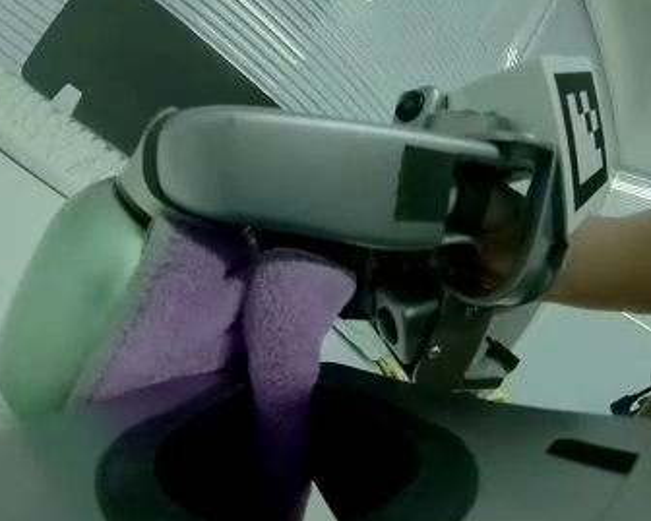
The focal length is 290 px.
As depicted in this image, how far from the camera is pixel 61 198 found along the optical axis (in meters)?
0.20

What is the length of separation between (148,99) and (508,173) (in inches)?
20.11

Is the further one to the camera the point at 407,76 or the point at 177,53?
the point at 407,76

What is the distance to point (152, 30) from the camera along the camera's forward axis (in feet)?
1.08

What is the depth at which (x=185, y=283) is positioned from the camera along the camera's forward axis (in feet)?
0.26

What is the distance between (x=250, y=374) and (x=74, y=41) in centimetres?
56.0

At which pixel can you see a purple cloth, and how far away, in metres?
(233, 324), 0.091 metres

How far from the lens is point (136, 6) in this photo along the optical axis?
298 mm

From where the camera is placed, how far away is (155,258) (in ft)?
0.25

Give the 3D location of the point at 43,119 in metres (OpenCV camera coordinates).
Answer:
(-0.305, -0.150, 0.207)

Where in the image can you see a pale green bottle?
(57, 306)

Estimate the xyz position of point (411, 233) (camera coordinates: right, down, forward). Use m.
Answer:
(0.023, -0.007, 0.076)

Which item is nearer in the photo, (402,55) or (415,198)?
(415,198)

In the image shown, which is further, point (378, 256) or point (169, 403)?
point (378, 256)

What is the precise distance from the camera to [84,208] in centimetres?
7.1

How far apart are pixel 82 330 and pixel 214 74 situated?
0.49 m

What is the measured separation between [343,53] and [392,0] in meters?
0.19

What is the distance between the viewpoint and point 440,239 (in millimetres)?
80

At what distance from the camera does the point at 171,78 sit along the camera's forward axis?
0.38 metres
